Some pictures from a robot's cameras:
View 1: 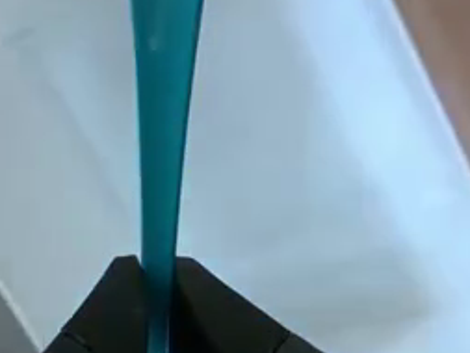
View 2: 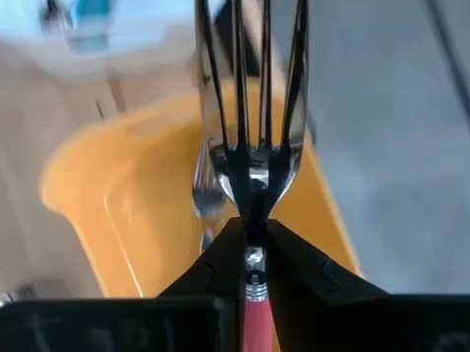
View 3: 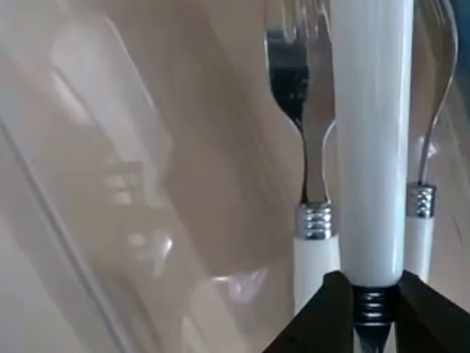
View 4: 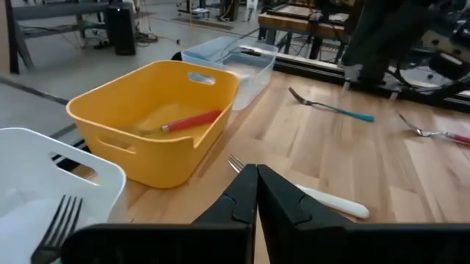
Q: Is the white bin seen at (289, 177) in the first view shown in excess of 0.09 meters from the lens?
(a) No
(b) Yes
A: (b) Yes
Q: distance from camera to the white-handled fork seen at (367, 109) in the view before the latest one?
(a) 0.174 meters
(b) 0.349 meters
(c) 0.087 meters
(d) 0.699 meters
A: (c) 0.087 meters
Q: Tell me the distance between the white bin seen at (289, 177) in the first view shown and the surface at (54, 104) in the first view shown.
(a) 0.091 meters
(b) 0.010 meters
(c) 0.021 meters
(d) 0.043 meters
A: (a) 0.091 meters
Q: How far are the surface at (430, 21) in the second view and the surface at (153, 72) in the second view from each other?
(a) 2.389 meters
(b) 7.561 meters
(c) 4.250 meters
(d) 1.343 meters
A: (d) 1.343 meters
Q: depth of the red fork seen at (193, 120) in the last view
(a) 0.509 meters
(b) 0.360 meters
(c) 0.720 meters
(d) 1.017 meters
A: (b) 0.360 meters
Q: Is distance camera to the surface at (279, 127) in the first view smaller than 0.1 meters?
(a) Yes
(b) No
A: (b) No
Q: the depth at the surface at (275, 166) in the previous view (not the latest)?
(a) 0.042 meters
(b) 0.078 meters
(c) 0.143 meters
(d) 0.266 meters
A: (c) 0.143 meters
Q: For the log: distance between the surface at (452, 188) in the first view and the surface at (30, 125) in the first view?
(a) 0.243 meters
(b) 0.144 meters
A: (b) 0.144 meters
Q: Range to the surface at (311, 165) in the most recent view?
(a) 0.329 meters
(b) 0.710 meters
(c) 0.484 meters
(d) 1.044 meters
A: (a) 0.329 meters
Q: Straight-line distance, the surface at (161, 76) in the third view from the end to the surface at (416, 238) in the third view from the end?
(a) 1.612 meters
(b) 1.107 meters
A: (b) 1.107 meters
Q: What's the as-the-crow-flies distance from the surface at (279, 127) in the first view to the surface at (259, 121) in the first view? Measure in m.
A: 0.007 meters.
